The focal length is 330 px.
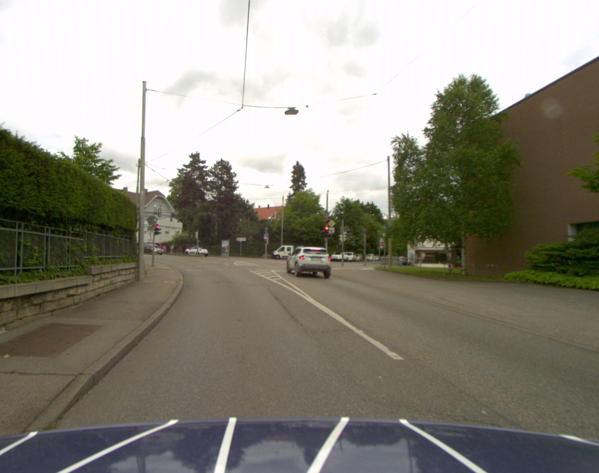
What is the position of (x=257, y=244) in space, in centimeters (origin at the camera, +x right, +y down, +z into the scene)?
(-736, 128, 5337)

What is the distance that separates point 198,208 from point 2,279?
170ft

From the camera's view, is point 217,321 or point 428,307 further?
point 428,307

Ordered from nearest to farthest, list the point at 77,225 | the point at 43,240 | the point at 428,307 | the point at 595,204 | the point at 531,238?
1. the point at 43,240
2. the point at 77,225
3. the point at 428,307
4. the point at 595,204
5. the point at 531,238

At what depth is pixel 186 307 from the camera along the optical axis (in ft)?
28.9

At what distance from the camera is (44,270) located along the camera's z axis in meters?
5.61

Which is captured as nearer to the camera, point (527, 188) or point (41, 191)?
point (41, 191)

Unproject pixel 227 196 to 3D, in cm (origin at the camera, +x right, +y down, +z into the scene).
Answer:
(-1216, -648, 5310)

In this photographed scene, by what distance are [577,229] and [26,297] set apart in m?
22.5

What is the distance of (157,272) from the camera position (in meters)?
18.7

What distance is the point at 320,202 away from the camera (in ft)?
180

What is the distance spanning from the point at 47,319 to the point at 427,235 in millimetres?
18950

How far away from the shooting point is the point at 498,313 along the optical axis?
1042 centimetres

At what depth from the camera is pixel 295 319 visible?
25.6 feet

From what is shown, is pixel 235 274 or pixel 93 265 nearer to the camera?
pixel 93 265

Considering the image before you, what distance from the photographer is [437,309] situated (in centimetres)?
1045

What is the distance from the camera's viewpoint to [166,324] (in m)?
6.80

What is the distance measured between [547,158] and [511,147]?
8.78 ft

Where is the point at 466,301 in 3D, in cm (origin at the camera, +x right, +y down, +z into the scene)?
(532, 220, 1241)

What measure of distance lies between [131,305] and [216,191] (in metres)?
47.5

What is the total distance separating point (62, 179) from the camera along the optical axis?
19.7ft

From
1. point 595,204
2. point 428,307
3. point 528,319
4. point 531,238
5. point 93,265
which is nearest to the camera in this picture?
point 93,265

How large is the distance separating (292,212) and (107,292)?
1855 inches
